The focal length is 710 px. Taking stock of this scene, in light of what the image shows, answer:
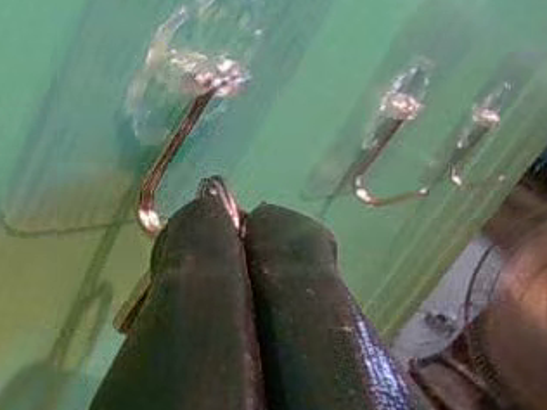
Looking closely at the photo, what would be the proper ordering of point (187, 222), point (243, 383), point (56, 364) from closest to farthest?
1. point (243, 383)
2. point (187, 222)
3. point (56, 364)

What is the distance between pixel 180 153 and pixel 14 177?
0.034 m

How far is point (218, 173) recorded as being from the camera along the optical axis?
128 mm

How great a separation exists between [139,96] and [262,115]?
3.6cm

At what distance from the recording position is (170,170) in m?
0.120

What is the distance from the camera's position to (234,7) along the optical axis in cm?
10.7

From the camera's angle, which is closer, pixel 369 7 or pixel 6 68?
pixel 6 68

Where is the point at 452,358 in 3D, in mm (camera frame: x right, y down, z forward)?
(212, 185, 891)

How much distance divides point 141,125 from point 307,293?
4.4cm

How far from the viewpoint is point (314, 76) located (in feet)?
0.462

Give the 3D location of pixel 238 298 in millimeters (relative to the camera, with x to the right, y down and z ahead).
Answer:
(-4, 10, 73)

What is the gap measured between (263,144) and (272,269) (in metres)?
0.060

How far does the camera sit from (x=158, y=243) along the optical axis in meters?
0.095

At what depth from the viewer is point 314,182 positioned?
0.569 feet

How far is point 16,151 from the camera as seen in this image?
0.089 metres

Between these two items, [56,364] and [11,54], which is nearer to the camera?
[11,54]

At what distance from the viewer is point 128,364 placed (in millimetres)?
69

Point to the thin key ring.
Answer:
(220, 191)
